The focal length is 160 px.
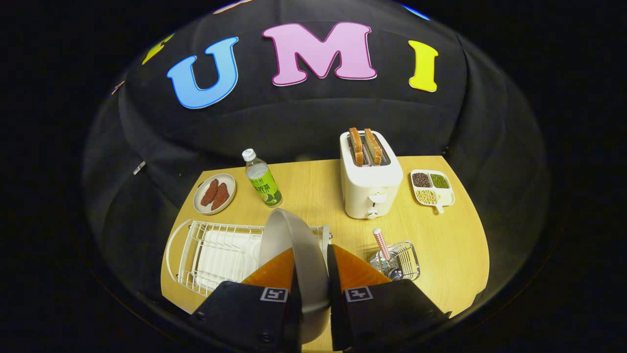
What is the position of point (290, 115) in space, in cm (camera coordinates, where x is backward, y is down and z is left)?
(-51.0, -27.0, 9.4)

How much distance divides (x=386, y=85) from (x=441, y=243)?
592 mm

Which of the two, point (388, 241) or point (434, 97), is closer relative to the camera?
point (388, 241)

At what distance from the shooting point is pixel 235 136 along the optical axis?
1.811 ft

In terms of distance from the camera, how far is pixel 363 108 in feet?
1.642

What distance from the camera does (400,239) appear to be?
342 millimetres

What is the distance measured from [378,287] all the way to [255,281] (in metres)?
0.072

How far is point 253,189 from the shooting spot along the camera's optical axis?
520mm

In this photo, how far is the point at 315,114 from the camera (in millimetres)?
515

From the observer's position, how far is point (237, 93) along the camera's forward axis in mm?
411

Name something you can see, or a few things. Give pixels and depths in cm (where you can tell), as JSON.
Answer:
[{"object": "grey plate", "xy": [305, 262]}, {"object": "small wire basket", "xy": [398, 260]}, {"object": "green-labelled bottle", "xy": [262, 179], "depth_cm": 36.8}, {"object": "white toaster", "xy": [370, 183], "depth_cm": 29.2}, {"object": "white wire dish rack", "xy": [210, 255]}]

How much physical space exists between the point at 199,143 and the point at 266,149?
1.071 ft

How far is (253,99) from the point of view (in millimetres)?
440

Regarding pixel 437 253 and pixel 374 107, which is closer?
pixel 437 253

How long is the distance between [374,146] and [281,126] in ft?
1.207

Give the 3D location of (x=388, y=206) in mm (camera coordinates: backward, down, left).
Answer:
(-360, 66, -172)

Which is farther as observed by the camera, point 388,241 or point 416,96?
point 416,96

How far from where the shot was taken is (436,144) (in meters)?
0.640
